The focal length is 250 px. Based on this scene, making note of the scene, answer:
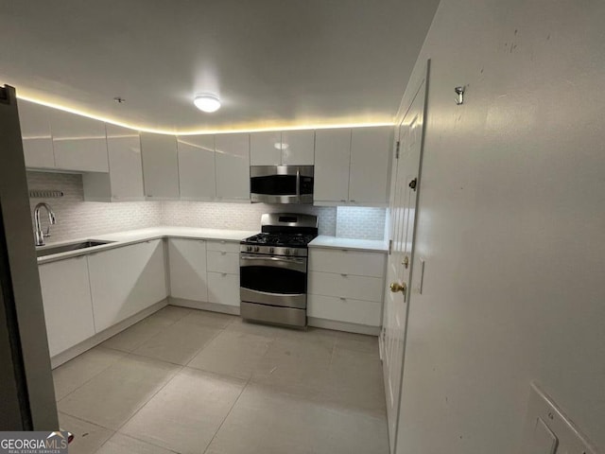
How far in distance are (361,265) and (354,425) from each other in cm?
134

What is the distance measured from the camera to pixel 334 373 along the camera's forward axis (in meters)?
2.14

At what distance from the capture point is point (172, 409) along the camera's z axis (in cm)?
174

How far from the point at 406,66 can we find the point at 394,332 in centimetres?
166

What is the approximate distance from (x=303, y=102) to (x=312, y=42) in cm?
85

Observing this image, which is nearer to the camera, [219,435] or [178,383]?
[219,435]

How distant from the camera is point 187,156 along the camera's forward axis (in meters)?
3.23

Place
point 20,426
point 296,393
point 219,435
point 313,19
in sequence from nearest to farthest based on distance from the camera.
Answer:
point 20,426, point 313,19, point 219,435, point 296,393

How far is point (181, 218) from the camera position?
3793 mm

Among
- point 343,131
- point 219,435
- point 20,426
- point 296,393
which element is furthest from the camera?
point 343,131

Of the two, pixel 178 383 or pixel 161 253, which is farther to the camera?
pixel 161 253

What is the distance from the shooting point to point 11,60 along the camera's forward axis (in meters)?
1.46

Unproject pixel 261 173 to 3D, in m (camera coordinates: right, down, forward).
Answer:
(-0.50, -0.65, 2.99)

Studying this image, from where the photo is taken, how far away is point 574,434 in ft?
0.96

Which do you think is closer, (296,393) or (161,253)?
(296,393)

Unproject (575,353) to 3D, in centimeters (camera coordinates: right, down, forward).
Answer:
(32, 15, 29)

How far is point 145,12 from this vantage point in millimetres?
1081

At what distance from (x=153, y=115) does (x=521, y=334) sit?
316 cm

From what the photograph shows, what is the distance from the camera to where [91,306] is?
2.33m

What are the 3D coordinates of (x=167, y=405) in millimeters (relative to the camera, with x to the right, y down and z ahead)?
(-966, 1278, 1771)

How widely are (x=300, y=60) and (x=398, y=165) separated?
1054mm

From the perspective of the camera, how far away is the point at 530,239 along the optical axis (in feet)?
1.26

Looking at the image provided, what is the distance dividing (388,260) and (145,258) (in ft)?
8.96
